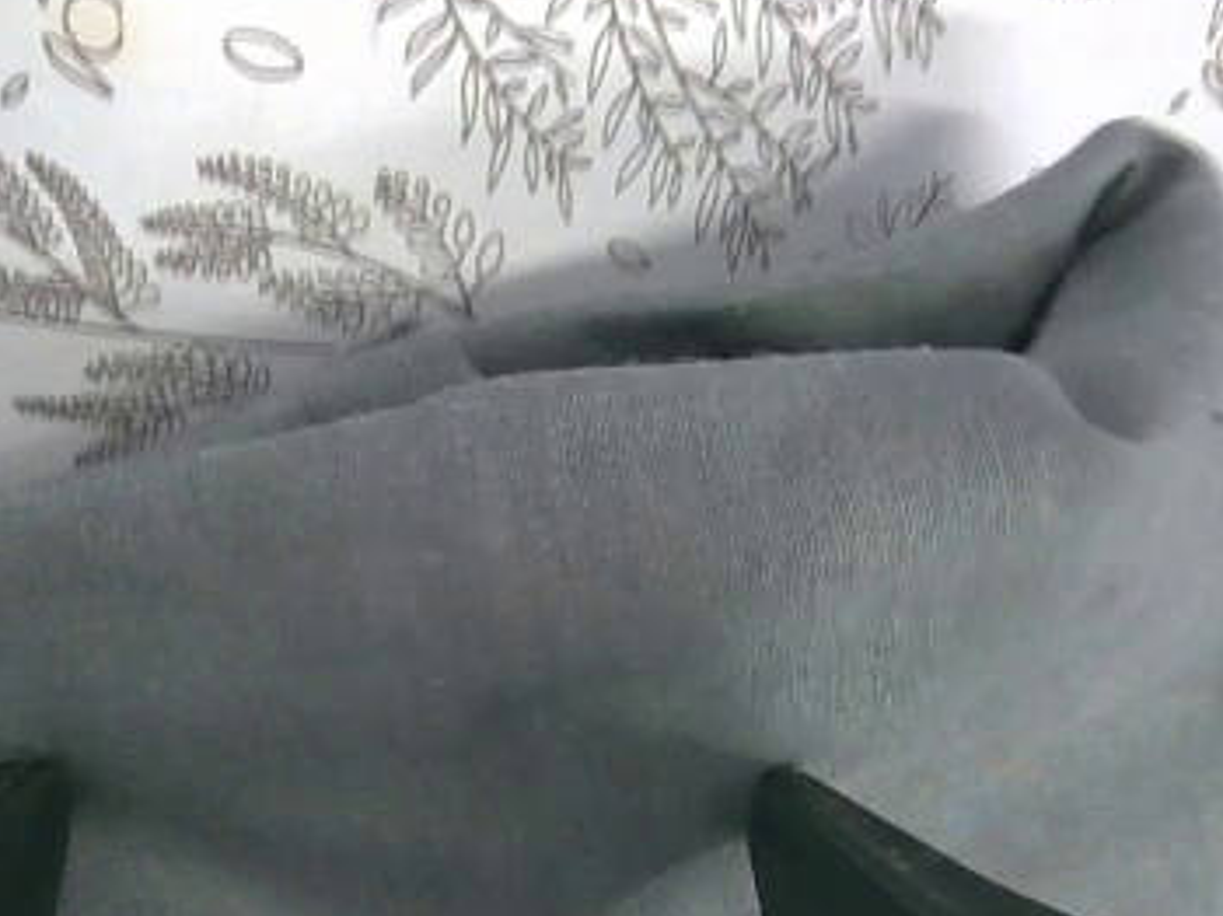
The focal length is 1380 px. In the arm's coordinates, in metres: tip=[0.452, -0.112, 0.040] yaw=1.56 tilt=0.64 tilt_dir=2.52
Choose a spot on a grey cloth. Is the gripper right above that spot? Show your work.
Grey cloth: at (417, 669)
Going straight down, the gripper lands at: (403, 797)
Offset right in the image ≈ -0.001 m
Offset up in the image ≈ 0.018 m
Image right, in the arm's axes = (cos(yaw), sin(yaw)) = (cos(1.56), sin(1.56)) = (0.011, 1.000)
Image up, in the arm's axes = (-sin(yaw), cos(yaw)) = (-1.000, 0.011)
Move = offset right * image right + offset up * image up = -0.001 * (0.011, 1.000) + 0.018 * (-1.000, 0.011) = (-0.018, -0.001) m
Target = tip + move = (0.452, -0.112) + (-0.018, -0.001) = (0.434, -0.113) m
Length of the move = sqrt((-0.018)^2 + (-0.001)^2) = 0.018 m
Lined up (within 0.02 m)? 0.018 < 0.02, so yes
